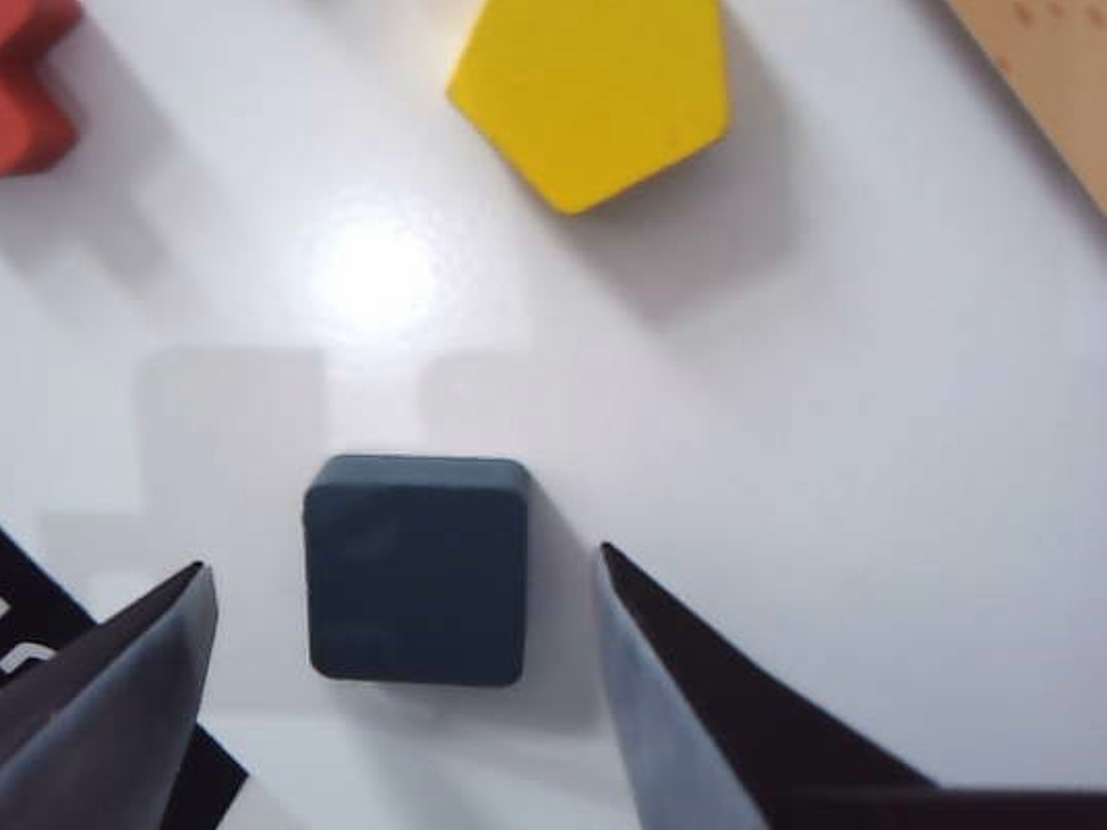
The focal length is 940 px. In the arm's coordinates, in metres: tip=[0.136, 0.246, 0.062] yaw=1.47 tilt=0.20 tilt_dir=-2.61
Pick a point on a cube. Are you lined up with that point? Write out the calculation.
Cube: pixel (414, 564)
Going straight down, the gripper lands at: (400, 580)
Offset right in the picture ≈ 0.002 m
Offset up in the picture ≈ 0.003 m
Picture right, in the arm's axes = (cos(yaw), sin(yaw)) = (cos(1.47), sin(1.47)) = (0.101, 0.995)
Picture up, in the arm's axes = (-sin(yaw), cos(yaw)) = (-0.995, 0.101)
Move = offset right × picture right + offset up × picture up = 0.002 × (0.101, 0.995) + 0.003 × (-0.995, 0.101) = (-0.003, 0.002) m
Goal = tip + move = (0.136, 0.246) + (-0.003, 0.002) = (0.133, 0.248) m
Distance to move = √((-0.003)² + 0.002²) = 0.004 m
Lined up (within 0.02 m)? 0.004 < 0.02, so yes
